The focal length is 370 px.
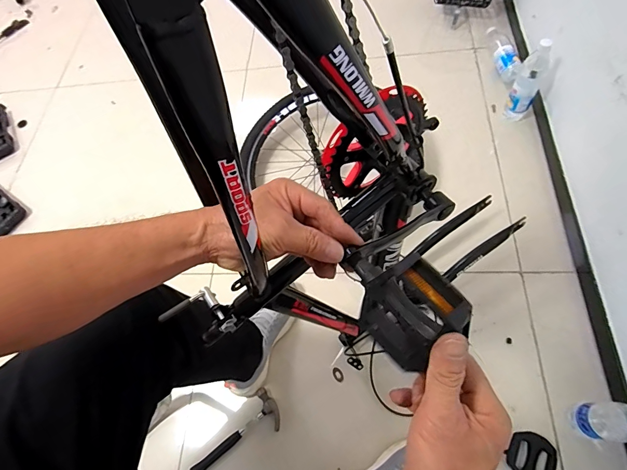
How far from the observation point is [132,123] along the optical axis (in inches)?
53.49

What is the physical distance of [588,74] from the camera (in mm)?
859

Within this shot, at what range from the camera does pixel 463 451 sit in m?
0.250

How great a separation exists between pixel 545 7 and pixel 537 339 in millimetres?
926

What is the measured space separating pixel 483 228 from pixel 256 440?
76.1 centimetres

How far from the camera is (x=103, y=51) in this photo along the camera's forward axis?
1512 millimetres

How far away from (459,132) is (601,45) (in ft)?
1.213

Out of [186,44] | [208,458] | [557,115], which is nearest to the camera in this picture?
[186,44]

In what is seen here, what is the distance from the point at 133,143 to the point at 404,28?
44.27 inches

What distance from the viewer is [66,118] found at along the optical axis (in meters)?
1.399

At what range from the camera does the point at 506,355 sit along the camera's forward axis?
2.754 ft

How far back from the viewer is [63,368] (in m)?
0.399

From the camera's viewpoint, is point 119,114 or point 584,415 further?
point 119,114

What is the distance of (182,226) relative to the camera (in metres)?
0.319

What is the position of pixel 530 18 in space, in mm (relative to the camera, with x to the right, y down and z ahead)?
(658, -655, 1117)

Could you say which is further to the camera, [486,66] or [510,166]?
[486,66]

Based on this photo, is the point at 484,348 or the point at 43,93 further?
the point at 43,93

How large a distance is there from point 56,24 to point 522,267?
211.2 centimetres

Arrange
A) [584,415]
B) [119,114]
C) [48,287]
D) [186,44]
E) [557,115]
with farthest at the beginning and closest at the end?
1. [119,114]
2. [557,115]
3. [584,415]
4. [48,287]
5. [186,44]

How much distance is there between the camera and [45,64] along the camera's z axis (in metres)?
1.554

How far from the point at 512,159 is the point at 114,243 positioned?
1096mm

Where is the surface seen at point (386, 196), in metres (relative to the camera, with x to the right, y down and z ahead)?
(0.091, -0.048, 0.459)

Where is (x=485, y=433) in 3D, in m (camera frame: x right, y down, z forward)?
(0.122, 0.141, 0.261)
